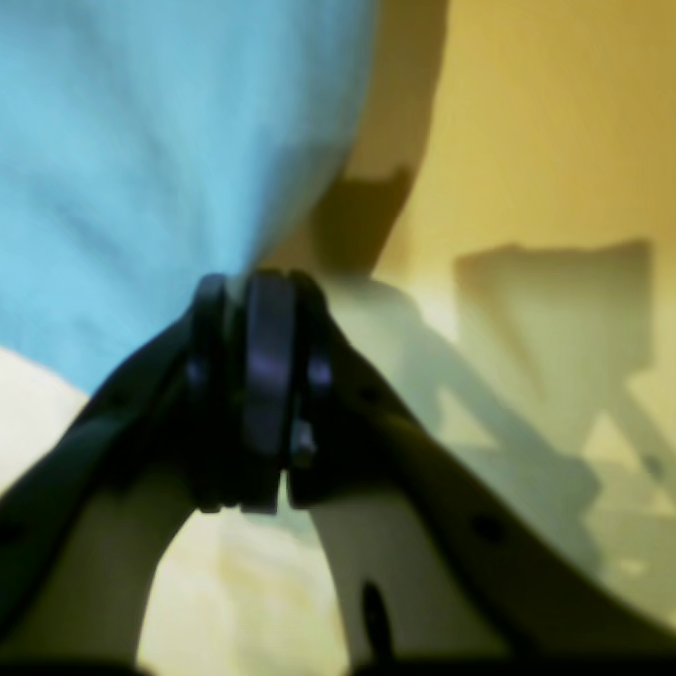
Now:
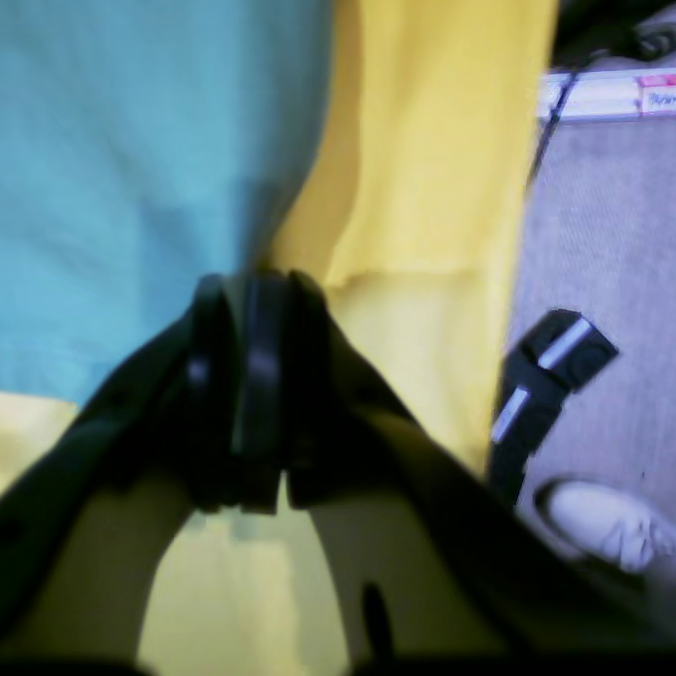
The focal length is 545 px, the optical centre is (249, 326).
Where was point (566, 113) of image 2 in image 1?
out of view
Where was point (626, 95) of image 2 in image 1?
out of view
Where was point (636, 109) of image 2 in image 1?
out of view
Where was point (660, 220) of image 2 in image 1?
out of view
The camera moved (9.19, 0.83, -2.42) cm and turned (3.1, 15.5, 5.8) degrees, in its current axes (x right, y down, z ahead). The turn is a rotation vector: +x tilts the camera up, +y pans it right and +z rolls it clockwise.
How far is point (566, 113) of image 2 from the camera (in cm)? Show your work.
In image 1: out of view, so can't triangulate
Depth: about 83.7 cm
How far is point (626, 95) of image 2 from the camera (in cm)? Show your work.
In image 1: out of view, so can't triangulate
Depth: about 82.4 cm
